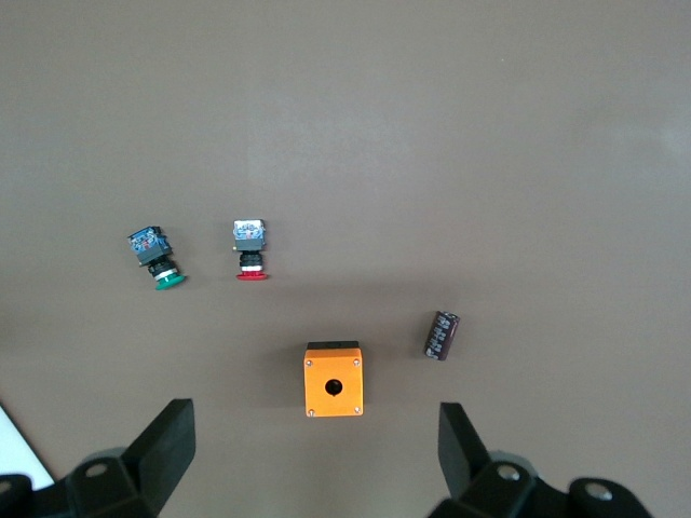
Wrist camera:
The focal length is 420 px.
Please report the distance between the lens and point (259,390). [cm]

About 58.7cm.

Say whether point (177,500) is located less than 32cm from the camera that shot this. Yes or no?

No

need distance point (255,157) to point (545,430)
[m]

They're about 0.567m apart.

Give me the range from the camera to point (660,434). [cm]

I'd estimate 61.7cm.

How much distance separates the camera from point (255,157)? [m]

It's roughly 0.540m from the lens.

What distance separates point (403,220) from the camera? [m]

Depth: 0.558m.

